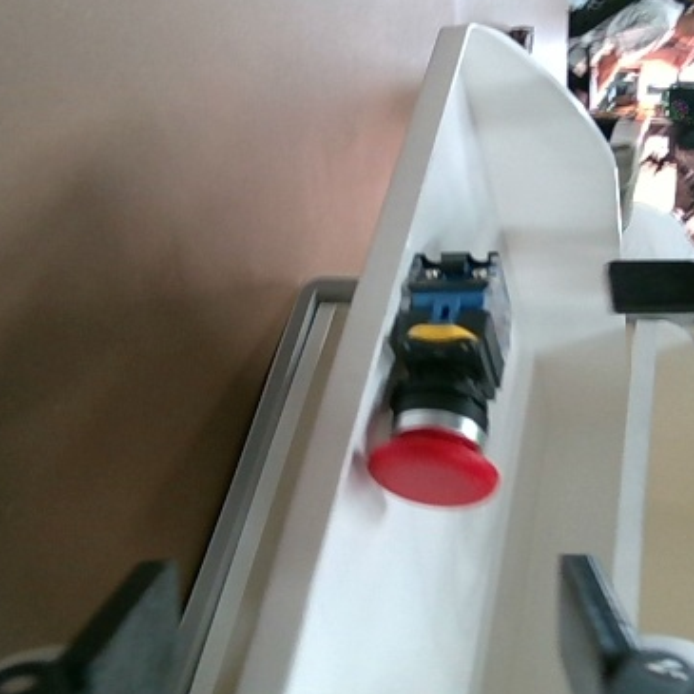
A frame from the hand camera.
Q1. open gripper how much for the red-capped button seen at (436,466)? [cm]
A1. 4 centimeters

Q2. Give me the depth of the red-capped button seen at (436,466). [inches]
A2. 8 inches

